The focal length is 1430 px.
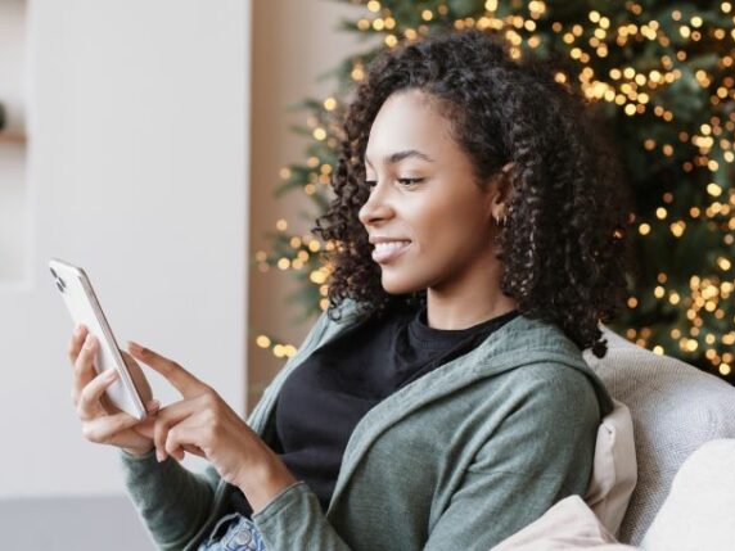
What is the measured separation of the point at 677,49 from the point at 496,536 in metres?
1.92

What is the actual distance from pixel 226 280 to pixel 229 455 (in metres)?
2.28

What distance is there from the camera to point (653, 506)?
57.7 inches

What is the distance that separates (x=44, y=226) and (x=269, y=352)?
2.43 ft

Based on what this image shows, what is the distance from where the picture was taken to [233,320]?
3.71m

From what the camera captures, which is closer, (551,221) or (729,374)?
(551,221)

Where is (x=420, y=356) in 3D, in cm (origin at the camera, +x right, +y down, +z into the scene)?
(6, 9, 163)

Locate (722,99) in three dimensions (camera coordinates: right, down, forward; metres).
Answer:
(0.76, -0.38, 3.10)

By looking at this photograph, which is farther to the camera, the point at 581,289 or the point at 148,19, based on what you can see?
the point at 148,19

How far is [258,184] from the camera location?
3.89m

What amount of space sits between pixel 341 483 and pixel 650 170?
5.65ft

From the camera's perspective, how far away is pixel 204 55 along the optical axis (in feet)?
11.9

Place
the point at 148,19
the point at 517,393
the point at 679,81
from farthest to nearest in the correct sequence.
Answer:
1. the point at 148,19
2. the point at 679,81
3. the point at 517,393

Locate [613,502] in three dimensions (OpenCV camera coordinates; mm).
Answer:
(245, 227, 1442)

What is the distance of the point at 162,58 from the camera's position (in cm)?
360

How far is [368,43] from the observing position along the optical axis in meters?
3.94

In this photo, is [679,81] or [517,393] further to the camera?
[679,81]

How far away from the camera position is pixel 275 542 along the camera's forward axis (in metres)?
1.43

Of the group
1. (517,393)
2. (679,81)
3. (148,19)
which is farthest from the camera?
(148,19)

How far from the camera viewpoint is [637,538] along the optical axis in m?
1.47

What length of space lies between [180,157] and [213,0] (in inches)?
16.0

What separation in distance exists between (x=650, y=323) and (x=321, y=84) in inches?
47.9

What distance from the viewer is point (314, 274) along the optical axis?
122 inches
